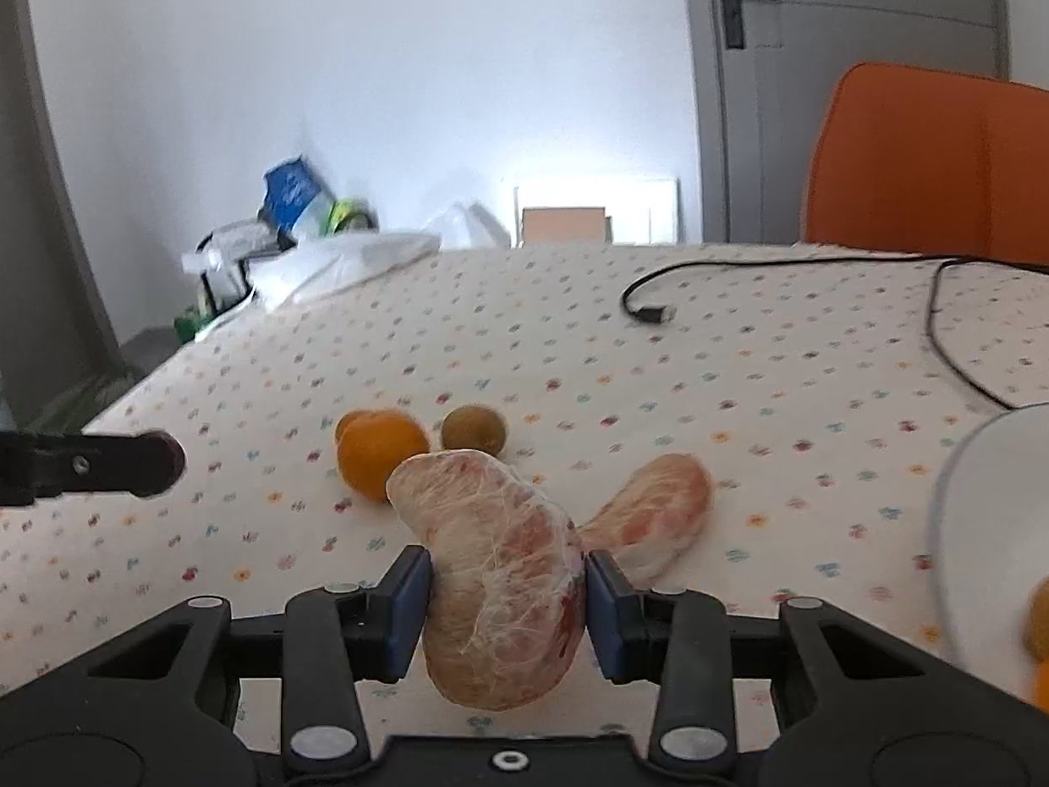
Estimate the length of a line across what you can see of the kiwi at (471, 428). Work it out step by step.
True span: about 2.8 cm
Edges: (441, 424), (506, 433)
Apparent span = sqrt((506 - 441)^2 + (433 - 424)^2) = 66 px
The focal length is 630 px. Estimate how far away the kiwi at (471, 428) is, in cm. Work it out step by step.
Distance = focal length * true span / apparent span = 630 * 2.8 / 66 = 26.7 cm
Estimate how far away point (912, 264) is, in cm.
42.1
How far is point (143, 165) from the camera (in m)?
2.084
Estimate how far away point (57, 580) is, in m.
0.235
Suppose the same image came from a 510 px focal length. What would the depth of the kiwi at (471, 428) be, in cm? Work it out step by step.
Distance = focal length * true span / apparent span = 510 * 2.8 / 66 = 21.6 cm
